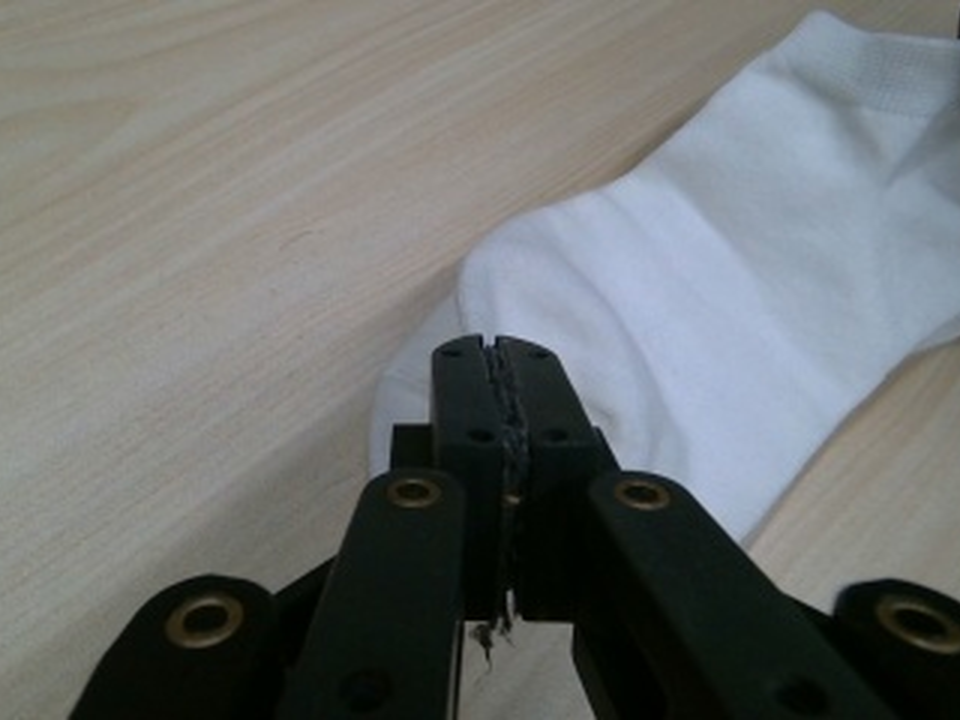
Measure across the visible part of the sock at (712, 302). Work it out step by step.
Physical size ≈ 8.2 cm
Edges: (603, 186), (831, 429)
Size in the image = √((831 − 603)² + (429 − 186)²) = 333 px
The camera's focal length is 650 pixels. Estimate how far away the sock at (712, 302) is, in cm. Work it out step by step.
Depth = focal length × physical size ÷ size in the image = 650 × 8.2 ÷ 333 = 16.0 cm
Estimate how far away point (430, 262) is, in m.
0.163
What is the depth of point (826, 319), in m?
0.166
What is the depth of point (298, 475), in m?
0.133
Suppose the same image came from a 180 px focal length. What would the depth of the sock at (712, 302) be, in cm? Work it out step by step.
Depth = focal length × physical size ÷ size in the image = 180 × 8.2 ÷ 333 = 4.4 cm
